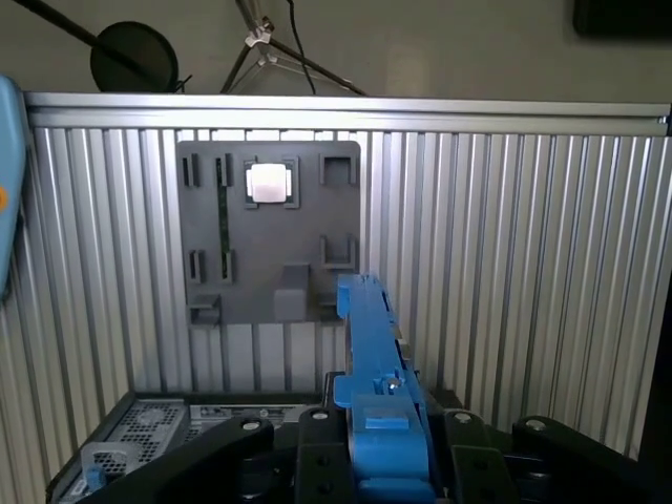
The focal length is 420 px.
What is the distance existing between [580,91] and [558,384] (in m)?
1.083

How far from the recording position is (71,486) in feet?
1.218

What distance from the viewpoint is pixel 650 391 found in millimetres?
567

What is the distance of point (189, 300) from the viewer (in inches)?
19.02

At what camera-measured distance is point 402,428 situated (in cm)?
10.5

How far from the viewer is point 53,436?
20.49 inches

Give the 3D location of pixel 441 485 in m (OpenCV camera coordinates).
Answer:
(0.026, 0.055, 0.099)

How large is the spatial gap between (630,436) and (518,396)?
187 mm

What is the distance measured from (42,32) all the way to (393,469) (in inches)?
59.03

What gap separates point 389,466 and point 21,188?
1.744ft

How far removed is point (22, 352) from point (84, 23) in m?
1.050

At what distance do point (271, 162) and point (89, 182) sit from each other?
20.8cm

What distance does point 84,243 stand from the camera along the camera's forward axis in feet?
1.571

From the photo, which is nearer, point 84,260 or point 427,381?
point 84,260

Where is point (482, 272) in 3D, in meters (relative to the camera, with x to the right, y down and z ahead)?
(0.183, 0.018, 0.518)

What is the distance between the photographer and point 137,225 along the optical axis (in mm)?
478

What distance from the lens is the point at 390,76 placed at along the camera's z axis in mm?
1220

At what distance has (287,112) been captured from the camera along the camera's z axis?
0.469 m

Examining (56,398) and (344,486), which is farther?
(56,398)

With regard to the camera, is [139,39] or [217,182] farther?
[139,39]

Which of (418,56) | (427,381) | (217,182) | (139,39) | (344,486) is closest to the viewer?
(344,486)

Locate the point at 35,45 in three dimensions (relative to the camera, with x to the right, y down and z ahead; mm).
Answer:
(-840, -593, 1151)

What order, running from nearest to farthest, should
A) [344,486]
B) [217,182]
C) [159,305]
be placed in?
[344,486]
[217,182]
[159,305]
